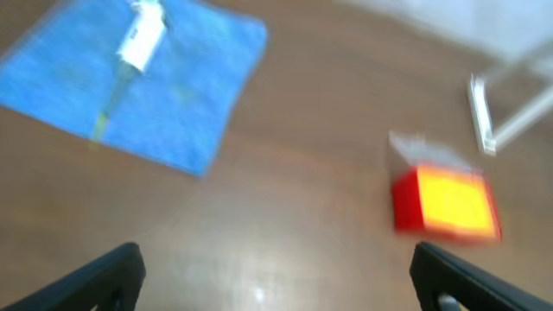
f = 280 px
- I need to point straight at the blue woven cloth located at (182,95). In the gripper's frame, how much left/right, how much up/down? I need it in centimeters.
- 15.0 cm to the left; 2.9 cm down.
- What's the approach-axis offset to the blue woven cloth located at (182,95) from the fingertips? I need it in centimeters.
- 32.6 cm.
